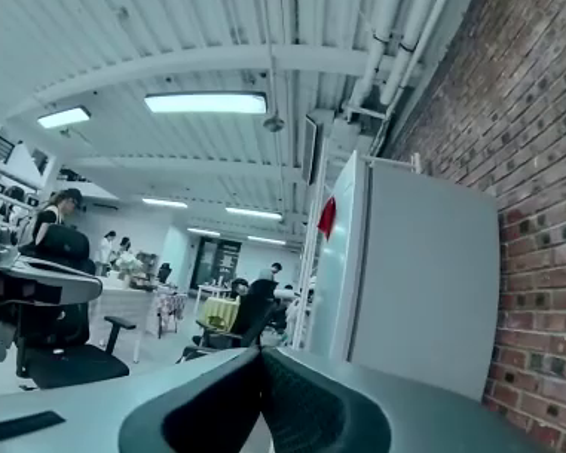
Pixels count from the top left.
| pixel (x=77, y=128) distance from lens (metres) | 2.728 |
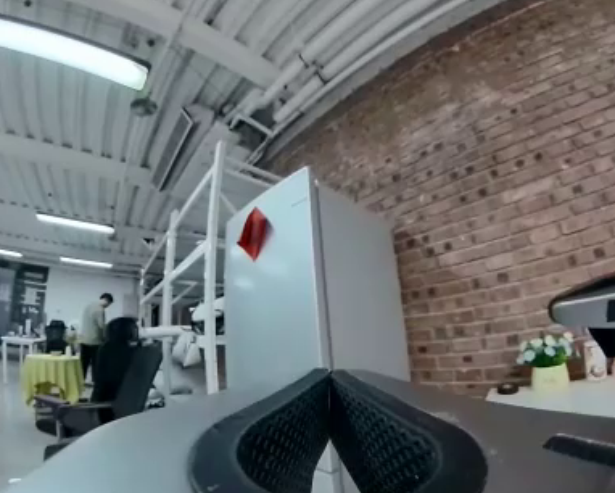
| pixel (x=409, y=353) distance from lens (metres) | 0.967 |
